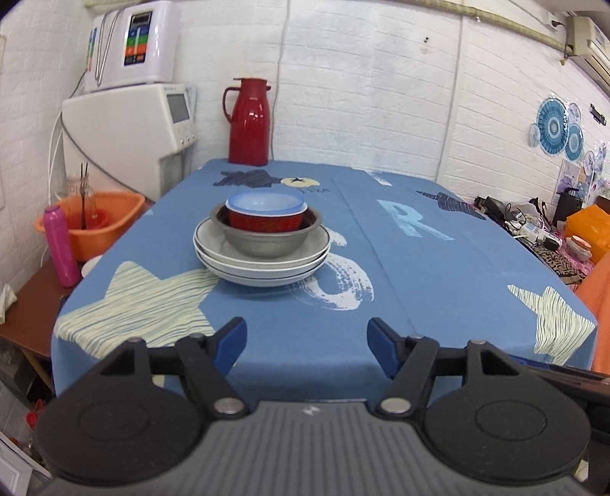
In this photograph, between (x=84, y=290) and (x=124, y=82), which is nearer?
(x=84, y=290)

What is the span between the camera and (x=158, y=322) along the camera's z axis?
0.26 m

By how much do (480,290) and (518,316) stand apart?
7.7cm

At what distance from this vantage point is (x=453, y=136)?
995mm

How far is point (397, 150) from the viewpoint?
102.1cm

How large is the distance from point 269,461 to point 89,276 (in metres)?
0.39

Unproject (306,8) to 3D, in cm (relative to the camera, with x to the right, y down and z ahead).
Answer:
(-3.0, -85.7, 72.3)

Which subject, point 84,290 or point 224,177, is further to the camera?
point 224,177

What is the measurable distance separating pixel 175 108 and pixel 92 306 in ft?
2.35

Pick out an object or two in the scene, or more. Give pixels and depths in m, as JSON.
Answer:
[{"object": "grey metal bowl", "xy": [267, 237], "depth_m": 0.313}, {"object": "red thermos", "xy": [249, 122], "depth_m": 0.821}, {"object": "pale blue bowl", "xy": [266, 202], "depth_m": 0.375}, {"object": "blue tablecloth", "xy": [381, 267], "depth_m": 0.416}]

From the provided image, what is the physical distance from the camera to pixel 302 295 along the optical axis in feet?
1.11

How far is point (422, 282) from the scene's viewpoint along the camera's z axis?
1.282 ft

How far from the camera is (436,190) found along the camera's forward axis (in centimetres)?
93.2

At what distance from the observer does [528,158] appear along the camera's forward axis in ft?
3.48

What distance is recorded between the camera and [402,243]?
49.7cm

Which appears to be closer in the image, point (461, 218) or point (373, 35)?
point (461, 218)

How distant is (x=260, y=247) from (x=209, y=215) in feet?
0.76

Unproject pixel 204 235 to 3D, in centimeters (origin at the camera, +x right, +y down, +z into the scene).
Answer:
(-14.1, -2.3, 34.6)
